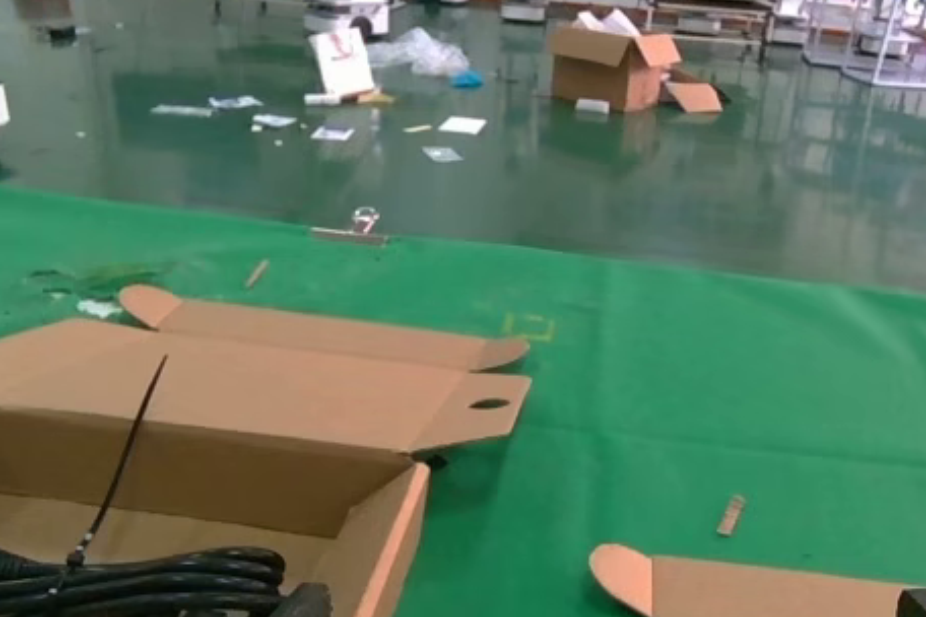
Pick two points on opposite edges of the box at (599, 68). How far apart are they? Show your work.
Real size ≈ 53.8 cm
Edge pixels: (555, 65), (660, 74)
Size in the image = √((660 − 555)² + (74 − 65)²) = 105 px
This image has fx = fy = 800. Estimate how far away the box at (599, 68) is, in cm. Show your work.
Distance from the camera = focal length × real size / size in the image = 800 × 53.8 / 105 = 409.9 cm
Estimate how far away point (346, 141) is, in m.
3.440
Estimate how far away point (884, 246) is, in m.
2.930
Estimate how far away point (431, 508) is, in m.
0.430
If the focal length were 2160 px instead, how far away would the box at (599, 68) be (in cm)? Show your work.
Distance from the camera = focal length × real size / size in the image = 2160 × 53.8 / 105 = 1106.7 cm
